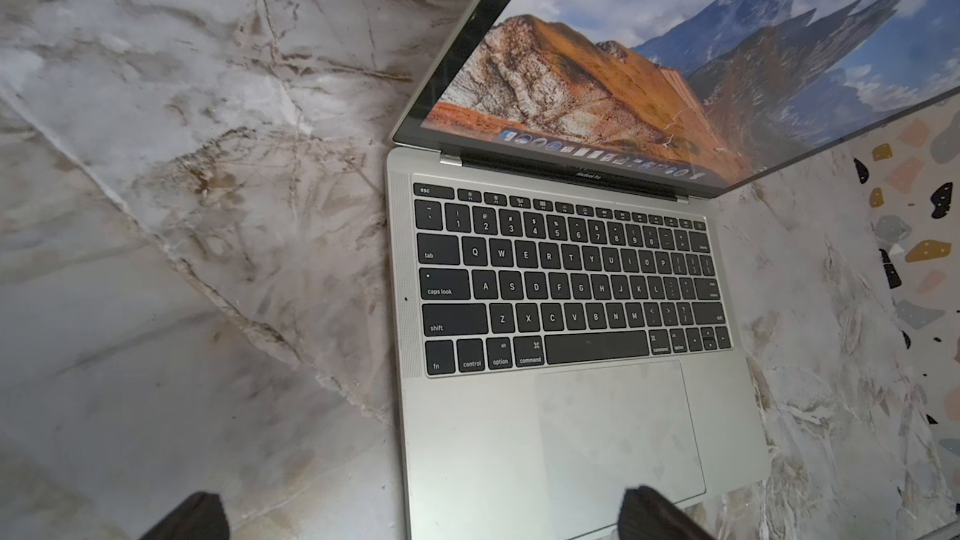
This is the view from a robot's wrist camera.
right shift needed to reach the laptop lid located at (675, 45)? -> yes
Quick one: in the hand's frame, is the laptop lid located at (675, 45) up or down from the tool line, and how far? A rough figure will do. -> It's 0.09 m up in the gripper's frame.
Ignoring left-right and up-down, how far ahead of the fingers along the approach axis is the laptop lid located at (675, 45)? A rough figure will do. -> Something like 0.14 m.
